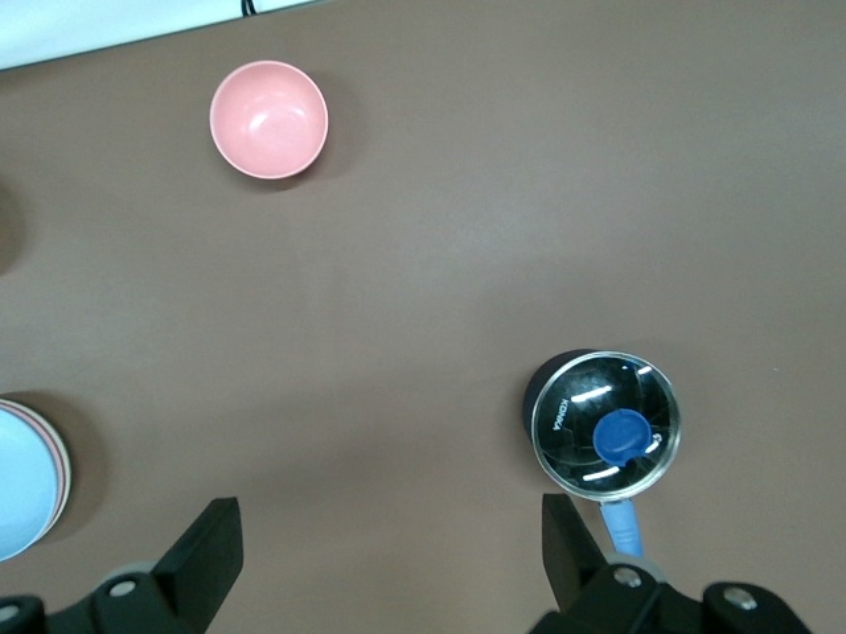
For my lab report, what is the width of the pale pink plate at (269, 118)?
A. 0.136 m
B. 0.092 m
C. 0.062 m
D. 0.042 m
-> A
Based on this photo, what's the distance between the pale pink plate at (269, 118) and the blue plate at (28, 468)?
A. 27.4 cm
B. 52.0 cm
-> B
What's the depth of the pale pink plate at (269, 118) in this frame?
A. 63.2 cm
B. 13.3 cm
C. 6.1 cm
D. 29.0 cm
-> A
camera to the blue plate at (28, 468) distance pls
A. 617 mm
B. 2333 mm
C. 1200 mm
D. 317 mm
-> A
